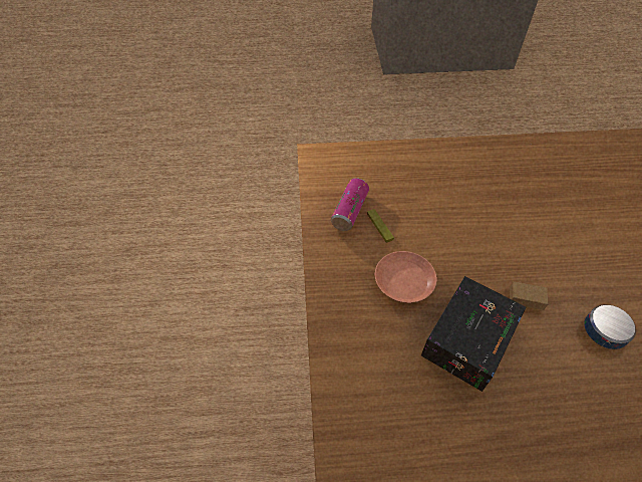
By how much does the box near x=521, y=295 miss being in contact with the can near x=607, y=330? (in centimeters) 7.8 centimetres.
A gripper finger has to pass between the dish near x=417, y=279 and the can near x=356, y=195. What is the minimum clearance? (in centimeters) 10.6 centimetres.
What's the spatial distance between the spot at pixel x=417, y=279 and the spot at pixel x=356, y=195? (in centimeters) 24.5 centimetres.
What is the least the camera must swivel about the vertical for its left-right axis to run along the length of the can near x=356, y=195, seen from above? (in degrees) 68°.
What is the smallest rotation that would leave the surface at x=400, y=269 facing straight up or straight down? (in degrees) 0°.
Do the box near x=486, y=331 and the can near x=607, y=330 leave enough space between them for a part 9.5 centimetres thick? Yes.
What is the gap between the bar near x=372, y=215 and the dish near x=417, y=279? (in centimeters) 4.4 centimetres.
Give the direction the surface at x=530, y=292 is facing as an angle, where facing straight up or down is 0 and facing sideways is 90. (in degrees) 0°.
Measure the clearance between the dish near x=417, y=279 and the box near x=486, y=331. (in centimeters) 4.3 centimetres.
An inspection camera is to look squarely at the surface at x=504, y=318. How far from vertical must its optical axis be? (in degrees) 0°.
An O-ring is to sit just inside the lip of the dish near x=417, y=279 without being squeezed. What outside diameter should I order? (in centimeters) 12.7 centimetres.
